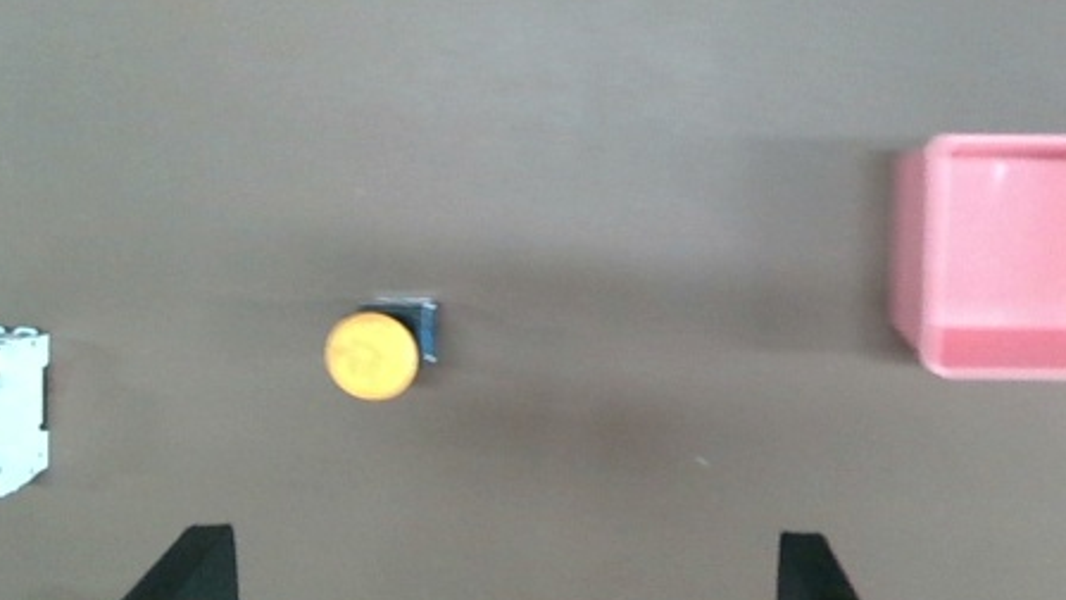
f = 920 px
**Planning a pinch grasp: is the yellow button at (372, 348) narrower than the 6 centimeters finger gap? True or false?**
True

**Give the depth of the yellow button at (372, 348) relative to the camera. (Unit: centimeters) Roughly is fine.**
Approximately 40 centimeters.

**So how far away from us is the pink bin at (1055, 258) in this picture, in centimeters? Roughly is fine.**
Maybe 48 centimeters.

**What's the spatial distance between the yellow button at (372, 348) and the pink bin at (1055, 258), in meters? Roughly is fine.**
Roughly 0.35 meters in a straight line.

